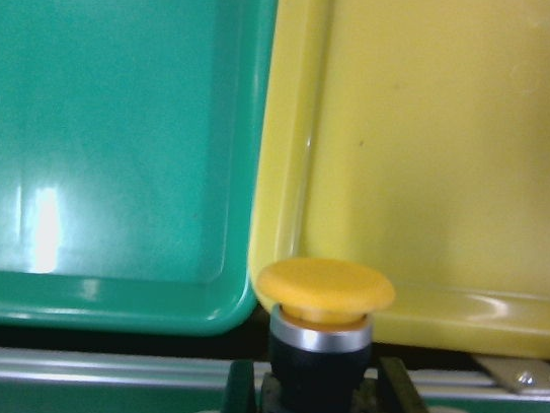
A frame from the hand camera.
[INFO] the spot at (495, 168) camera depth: 247 mm.
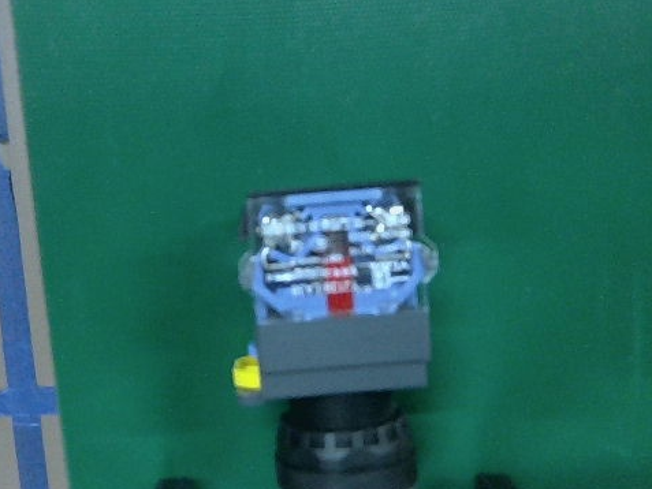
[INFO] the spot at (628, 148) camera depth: 142 mm.
